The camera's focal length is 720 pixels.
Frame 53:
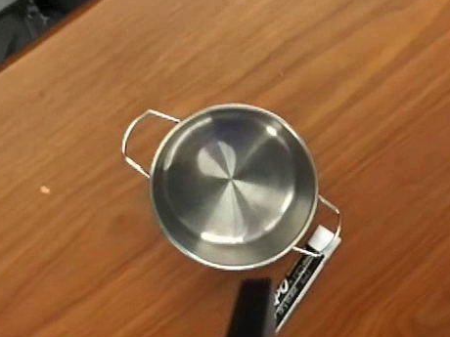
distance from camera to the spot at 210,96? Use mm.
472 mm.

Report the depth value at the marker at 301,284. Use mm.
473 mm.

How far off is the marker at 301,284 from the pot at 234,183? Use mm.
81 mm.

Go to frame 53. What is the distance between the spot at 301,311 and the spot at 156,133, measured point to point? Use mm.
152 mm.

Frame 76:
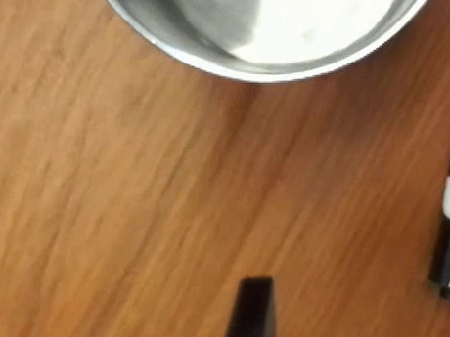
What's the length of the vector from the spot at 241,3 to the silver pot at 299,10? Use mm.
19 mm.

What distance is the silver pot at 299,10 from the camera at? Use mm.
239 mm.

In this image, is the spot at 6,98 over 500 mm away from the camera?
No.

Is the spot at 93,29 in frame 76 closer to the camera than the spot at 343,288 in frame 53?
Yes.

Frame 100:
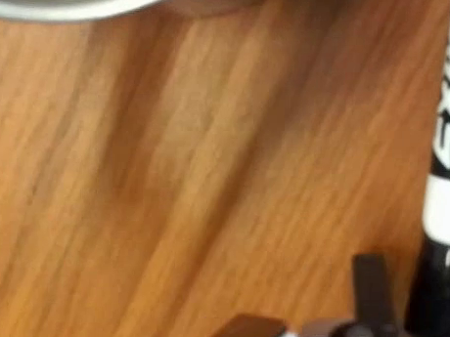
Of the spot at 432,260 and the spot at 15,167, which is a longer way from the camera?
The spot at 15,167.

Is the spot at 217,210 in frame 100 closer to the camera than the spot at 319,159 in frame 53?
Yes.

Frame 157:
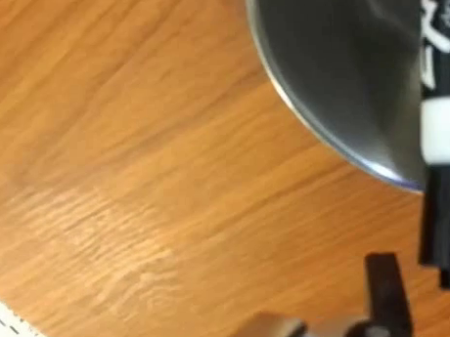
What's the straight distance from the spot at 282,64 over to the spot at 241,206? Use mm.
116 mm.

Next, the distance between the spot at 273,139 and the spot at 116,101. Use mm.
58 mm.

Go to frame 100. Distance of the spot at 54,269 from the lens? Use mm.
190 mm.

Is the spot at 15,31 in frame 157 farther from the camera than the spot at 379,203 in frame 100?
Yes.

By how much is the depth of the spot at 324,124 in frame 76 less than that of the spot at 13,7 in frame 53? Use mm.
251 mm.

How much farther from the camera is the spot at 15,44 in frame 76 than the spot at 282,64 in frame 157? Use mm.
90 mm.

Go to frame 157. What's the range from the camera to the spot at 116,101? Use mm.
267 mm.

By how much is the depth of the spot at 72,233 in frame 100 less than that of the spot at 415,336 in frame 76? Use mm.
62 mm.

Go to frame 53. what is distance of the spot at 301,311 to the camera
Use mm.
481 mm.

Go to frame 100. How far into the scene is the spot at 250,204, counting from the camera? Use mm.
173 mm.

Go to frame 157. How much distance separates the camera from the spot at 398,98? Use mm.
187 mm.

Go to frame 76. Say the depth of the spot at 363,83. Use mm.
241 mm.

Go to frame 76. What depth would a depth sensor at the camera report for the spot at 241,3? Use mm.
242 mm.

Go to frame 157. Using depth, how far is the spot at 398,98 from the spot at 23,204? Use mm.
186 mm.

